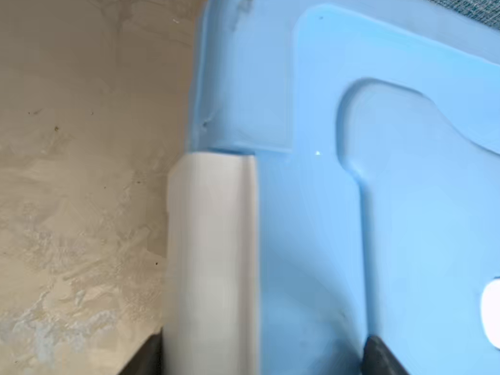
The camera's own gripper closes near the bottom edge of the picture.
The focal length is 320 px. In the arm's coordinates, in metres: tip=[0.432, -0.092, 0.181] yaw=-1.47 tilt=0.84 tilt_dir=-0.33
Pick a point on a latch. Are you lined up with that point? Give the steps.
Latch: pixel (213, 292)
Spot straight below the gripper: (263, 357)
Gap right in the image ≈ -0.020 m
Gap up in the image ≈ 0.018 m
Image right, in the arm's axes = (cos(yaw), sin(yaw)) = (cos(-1.47), sin(-1.47)) = (0.101, -0.995)
Image up, in the arm's axes = (-sin(yaw), cos(yaw)) = (0.995, 0.101)
Move = gap right * image right + gap up * image up = -0.020 * (0.101, -0.995) + 0.018 * (0.995, 0.101) = (0.016, 0.022) m
Target = tip + move = (0.432, -0.092) + (0.016, 0.022) = (0.448, -0.070) m
Distance to move = sqrt(0.016^2 + 0.022^2) = 0.027 m
Lined up (within 0.02 m)? 0.027 >= 0.02, so no
